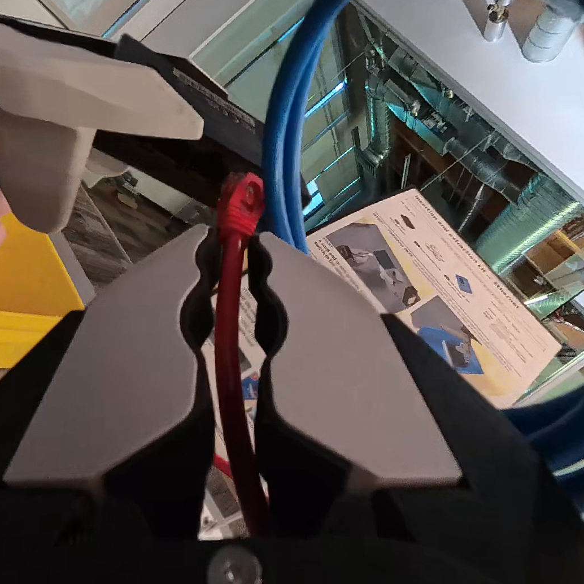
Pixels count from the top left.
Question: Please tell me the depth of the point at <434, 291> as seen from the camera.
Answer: 585 mm

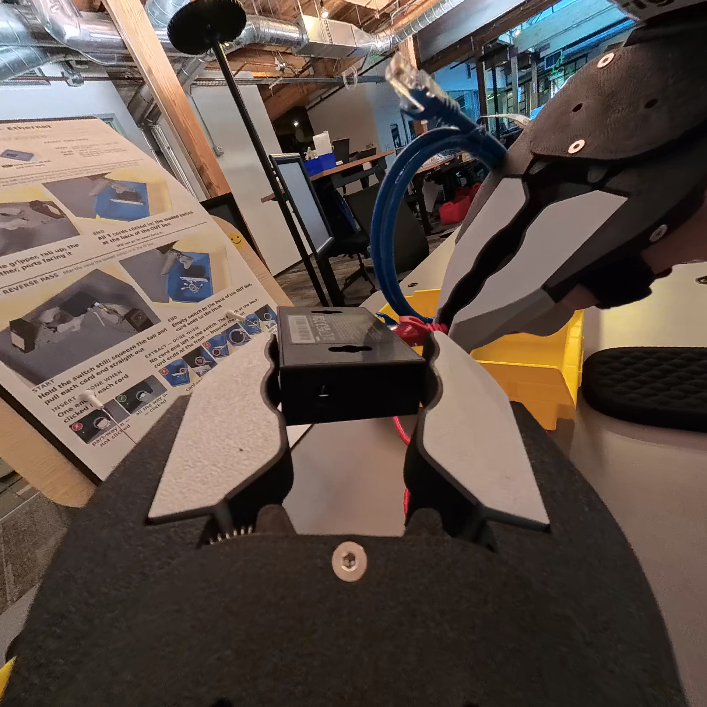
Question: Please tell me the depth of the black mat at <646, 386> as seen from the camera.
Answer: 331 mm

